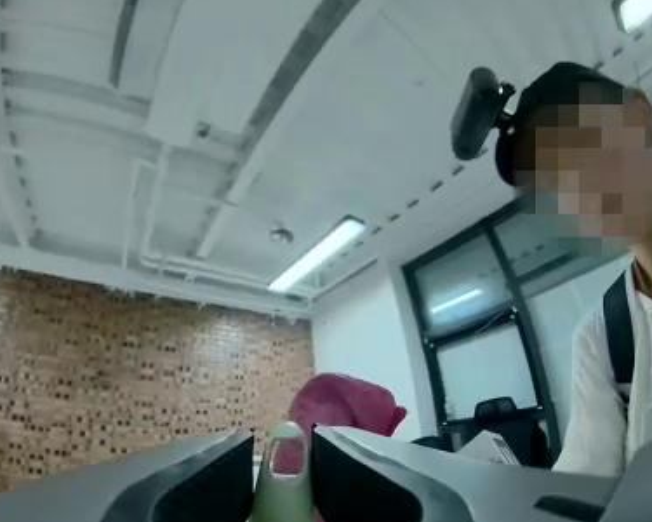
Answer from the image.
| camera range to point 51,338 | 1.471 m |
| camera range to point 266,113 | 1.552 m |
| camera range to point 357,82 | 1.521 m |
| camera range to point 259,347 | 2.853 m |
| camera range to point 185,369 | 2.173 m |
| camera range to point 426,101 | 1.678 m |
